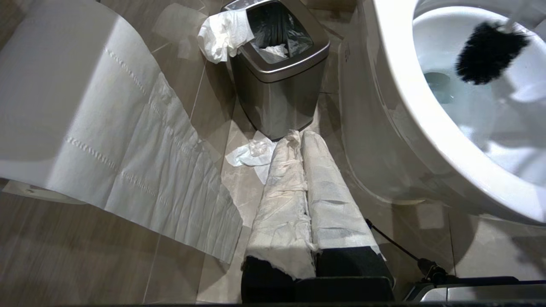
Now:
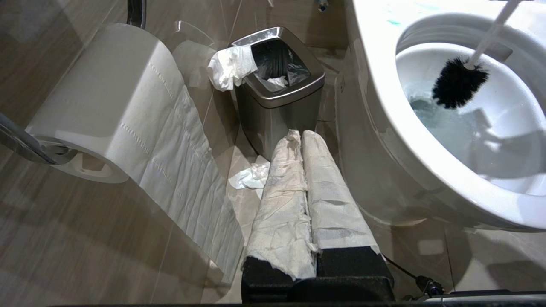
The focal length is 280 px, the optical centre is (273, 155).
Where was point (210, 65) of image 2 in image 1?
[200, 34]
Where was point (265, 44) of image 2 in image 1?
[262, 7]
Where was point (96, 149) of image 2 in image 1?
[33, 181]
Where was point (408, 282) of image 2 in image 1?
[409, 262]
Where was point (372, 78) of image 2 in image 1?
[385, 51]
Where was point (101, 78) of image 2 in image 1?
[37, 75]
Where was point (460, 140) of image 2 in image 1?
[476, 118]
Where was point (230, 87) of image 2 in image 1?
[224, 58]
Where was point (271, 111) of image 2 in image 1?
[270, 85]
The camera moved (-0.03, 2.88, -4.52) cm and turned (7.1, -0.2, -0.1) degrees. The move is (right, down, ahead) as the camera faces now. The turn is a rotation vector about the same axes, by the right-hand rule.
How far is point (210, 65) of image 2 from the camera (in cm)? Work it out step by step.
Same point in image 1: (200, 34)
Lens distortion: small
With the camera's turn undone = (200, 34) rotated by (-7.1, 0.2, 0.1) degrees = (204, 73)
Shift in y = 73 - 65 = 8 px, too small to triangulate
Estimated depth ≈ 60.0 cm
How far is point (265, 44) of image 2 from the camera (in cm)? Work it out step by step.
Same point in image 1: (262, 7)
Lens distortion: small
With the camera's turn undone = (262, 7) rotated by (-7.1, 0.2, 0.1) degrees = (264, 49)
Shift in y = 49 - 44 = 5 px, too small to triangulate
Estimated depth ≈ 72.0 cm
